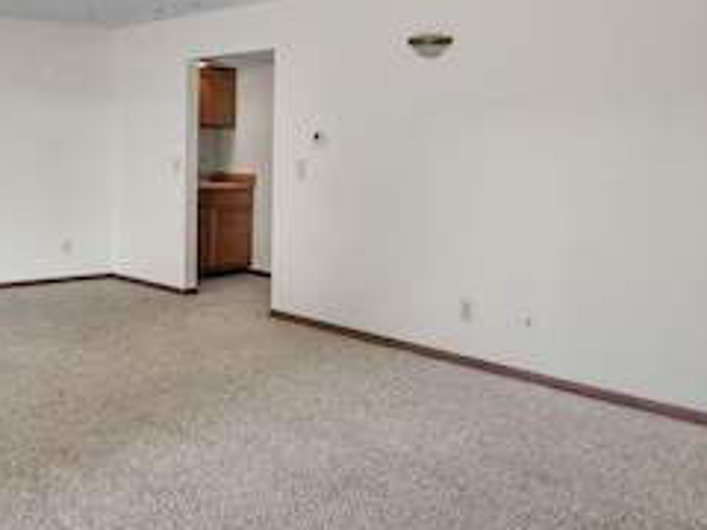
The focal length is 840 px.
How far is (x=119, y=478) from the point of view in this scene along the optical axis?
322cm

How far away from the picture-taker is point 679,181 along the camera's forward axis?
413 cm

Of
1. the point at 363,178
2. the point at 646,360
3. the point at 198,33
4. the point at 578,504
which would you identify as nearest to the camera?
the point at 578,504

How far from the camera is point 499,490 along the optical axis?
334 centimetres

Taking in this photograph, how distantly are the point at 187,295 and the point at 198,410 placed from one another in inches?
115

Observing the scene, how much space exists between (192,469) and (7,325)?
283 centimetres

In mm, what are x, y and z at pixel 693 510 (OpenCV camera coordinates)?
(1175, 839, 3244)

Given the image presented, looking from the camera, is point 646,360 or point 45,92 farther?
point 45,92

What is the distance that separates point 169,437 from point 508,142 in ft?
7.87

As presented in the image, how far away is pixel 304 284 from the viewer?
5976mm

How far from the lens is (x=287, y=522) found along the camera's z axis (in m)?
2.96

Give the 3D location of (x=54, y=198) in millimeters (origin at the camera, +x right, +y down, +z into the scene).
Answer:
(-2643, -592, 7145)

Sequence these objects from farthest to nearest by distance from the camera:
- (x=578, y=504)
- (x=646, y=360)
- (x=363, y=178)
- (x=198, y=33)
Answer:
1. (x=198, y=33)
2. (x=363, y=178)
3. (x=646, y=360)
4. (x=578, y=504)

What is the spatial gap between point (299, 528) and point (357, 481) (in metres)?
0.46

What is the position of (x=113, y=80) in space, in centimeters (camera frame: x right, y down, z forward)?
(-222, -169, 737)

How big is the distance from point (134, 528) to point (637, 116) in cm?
298

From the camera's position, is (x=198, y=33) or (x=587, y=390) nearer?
(x=587, y=390)

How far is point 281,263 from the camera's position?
6085 millimetres

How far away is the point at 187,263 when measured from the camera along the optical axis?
6928mm

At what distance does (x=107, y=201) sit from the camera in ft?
24.7

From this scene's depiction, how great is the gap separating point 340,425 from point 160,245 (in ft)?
12.0

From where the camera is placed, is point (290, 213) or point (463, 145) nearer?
point (463, 145)

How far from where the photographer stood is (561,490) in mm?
3369
